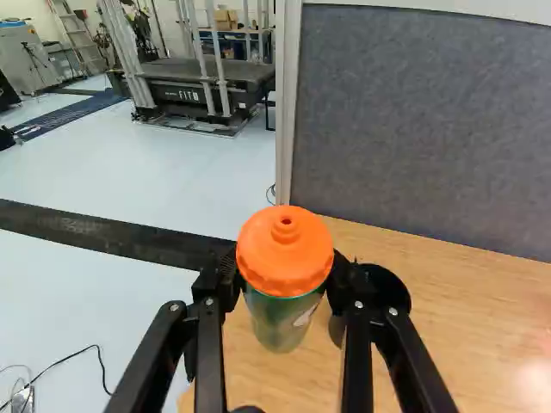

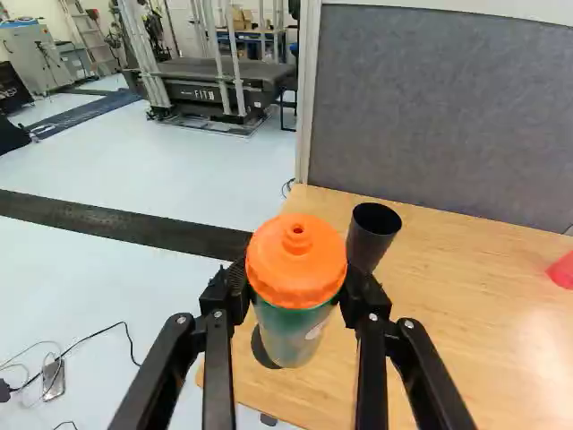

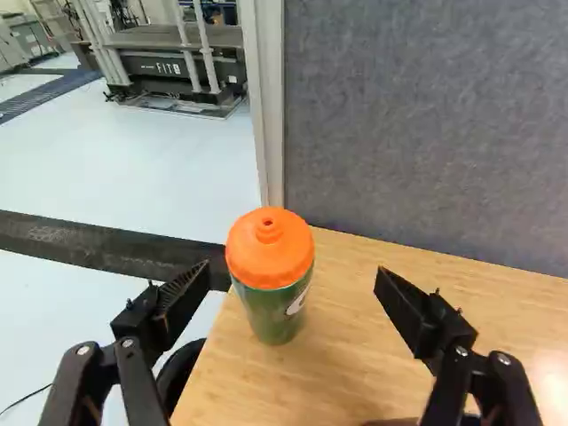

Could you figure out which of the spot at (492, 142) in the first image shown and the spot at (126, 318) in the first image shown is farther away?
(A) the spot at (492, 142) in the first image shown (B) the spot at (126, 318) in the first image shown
(B) the spot at (126, 318) in the first image shown

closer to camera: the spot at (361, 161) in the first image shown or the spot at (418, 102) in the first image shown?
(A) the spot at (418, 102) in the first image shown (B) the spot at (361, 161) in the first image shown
(A) the spot at (418, 102) in the first image shown

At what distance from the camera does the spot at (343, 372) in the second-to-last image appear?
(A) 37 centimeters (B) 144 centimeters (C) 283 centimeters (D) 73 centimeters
(A) 37 centimeters

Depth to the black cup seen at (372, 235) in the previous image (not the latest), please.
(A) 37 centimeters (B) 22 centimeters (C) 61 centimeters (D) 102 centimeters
(A) 37 centimeters

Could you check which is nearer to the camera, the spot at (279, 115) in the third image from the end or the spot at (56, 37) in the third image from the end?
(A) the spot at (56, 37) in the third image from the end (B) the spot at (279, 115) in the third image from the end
(B) the spot at (279, 115) in the third image from the end

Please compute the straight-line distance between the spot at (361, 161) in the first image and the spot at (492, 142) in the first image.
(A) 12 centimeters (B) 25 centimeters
(B) 25 centimeters

